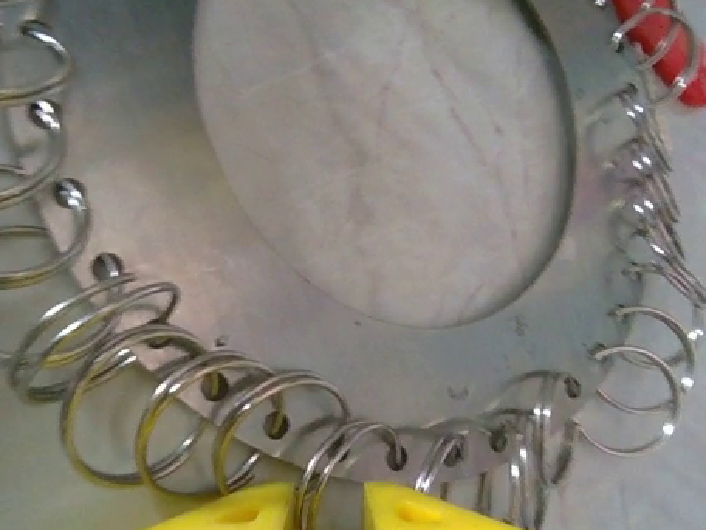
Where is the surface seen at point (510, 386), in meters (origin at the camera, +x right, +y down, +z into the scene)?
(0.030, 0.023, 0.118)

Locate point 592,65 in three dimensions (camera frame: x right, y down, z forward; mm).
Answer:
(57, -48, 150)

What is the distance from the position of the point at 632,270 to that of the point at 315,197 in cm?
8.1

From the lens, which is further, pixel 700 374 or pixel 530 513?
pixel 700 374

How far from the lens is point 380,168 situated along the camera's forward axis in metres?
0.114

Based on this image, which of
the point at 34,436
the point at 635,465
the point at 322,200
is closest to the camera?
the point at 34,436

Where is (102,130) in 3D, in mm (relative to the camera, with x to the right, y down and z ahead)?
(-37, -20, 89)

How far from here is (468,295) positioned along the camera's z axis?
12.0 centimetres

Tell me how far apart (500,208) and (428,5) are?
4.4 cm

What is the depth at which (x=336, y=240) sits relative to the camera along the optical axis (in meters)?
0.107

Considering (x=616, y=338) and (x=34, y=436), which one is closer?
(x=34, y=436)

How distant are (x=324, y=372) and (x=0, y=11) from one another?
72 mm

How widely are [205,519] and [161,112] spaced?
6.0cm

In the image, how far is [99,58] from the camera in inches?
3.57

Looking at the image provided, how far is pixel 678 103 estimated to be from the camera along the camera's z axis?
0.555 ft

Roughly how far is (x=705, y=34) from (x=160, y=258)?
173 mm

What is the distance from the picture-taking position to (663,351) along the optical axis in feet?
0.486

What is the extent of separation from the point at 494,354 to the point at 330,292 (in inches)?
1.43

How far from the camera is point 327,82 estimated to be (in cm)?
11.1

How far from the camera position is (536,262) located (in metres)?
0.131

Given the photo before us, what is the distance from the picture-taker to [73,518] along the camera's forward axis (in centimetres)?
7.8

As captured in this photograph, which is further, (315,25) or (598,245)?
(598,245)

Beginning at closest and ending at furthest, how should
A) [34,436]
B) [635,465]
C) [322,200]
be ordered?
[34,436], [322,200], [635,465]
